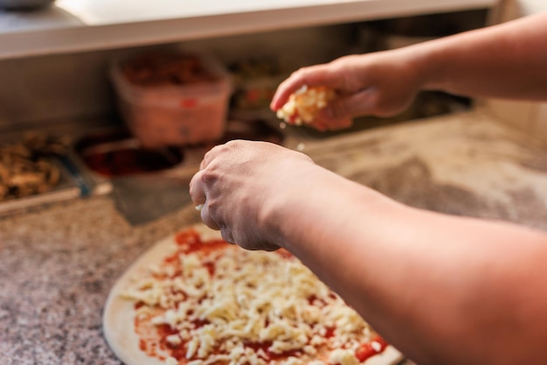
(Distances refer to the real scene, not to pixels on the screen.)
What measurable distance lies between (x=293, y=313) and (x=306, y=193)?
385 millimetres

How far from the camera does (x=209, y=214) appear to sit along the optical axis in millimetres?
597

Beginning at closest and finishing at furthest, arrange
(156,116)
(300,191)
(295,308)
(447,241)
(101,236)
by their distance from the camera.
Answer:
1. (447,241)
2. (300,191)
3. (295,308)
4. (101,236)
5. (156,116)

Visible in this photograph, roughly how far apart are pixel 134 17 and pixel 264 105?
1.56 feet

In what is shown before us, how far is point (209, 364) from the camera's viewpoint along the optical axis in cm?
77

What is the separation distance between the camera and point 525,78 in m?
0.85

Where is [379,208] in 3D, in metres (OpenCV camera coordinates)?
(0.09, 0.02, 0.47)

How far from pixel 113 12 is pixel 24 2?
15 centimetres

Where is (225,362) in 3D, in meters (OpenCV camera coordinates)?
(-0.06, 0.24, 0.77)

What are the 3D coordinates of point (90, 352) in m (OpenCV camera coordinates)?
(-0.25, 0.23, 0.79)

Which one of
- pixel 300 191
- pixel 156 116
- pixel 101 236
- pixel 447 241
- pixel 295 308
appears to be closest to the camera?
pixel 447 241

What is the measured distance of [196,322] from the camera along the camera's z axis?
83cm

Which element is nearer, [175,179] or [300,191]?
[300,191]

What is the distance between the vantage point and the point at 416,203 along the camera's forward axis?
1126mm

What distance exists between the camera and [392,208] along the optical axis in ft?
1.55

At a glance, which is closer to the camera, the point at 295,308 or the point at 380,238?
the point at 380,238

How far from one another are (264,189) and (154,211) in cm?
60

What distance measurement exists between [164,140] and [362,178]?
422 mm

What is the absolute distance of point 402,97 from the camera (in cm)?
90

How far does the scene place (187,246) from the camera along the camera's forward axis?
1.00 metres

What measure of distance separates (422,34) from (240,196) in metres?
1.11

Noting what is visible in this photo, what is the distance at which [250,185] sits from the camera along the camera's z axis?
55 centimetres
